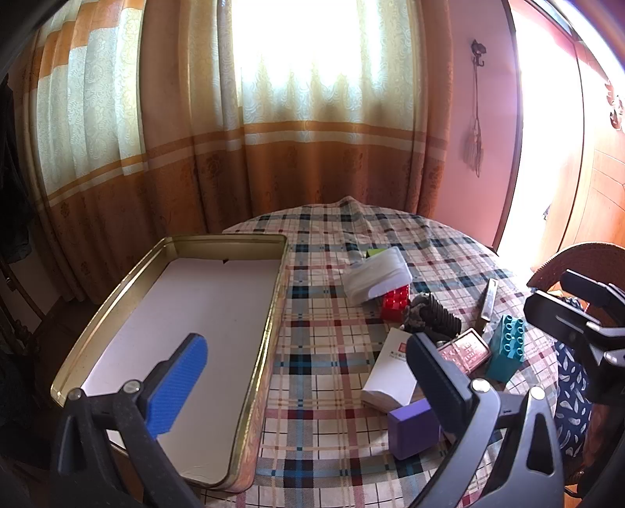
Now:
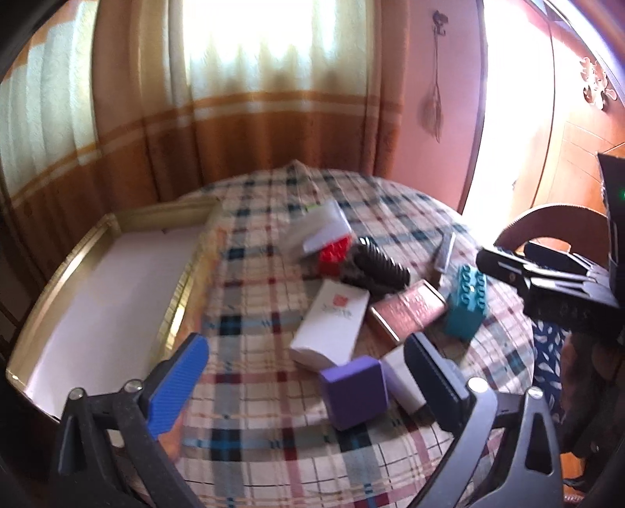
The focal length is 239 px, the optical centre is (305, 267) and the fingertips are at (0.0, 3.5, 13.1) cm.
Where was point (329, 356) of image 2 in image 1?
[397, 398]
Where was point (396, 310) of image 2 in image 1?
[449, 356]
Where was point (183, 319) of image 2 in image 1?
[265, 362]
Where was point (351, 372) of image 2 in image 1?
[416, 413]
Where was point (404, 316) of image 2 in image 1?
[455, 362]
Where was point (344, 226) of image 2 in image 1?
[406, 275]
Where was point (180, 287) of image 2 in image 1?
[266, 333]
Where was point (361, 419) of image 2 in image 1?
[418, 450]
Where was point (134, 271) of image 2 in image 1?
[193, 298]
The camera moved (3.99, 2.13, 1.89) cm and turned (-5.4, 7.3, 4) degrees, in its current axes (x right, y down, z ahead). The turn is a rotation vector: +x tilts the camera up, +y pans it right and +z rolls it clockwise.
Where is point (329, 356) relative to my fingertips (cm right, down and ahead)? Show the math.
Same point in image 1: (397, 398)
Lens distortion: too large to triangulate
Estimated depth ~ 15.3 cm
Right of the camera ~ 1.6 cm
Down from the camera ~ 6.0 cm
From the fingertips = (right, down, depth) - fingertips = (1.6, 6.0, 15.3) - (0.0, 3.5, 13.1) = (1.6, 2.5, 2.2) cm
Would the fingertips close on that exact spot? no
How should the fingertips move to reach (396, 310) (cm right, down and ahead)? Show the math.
Same point in image 1: (449, 356)
Lens distortion: too large to triangulate
Estimated depth ~ 19.3 cm
Right of the camera ~ 7.8 cm
Down from the camera ~ 3.7 cm
From the fingertips = (right, down, depth) - fingertips = (7.8, 3.7, 19.3) - (0.0, 3.5, 13.1) = (7.8, 0.2, 6.2) cm
Would the fingertips close on that exact spot? no
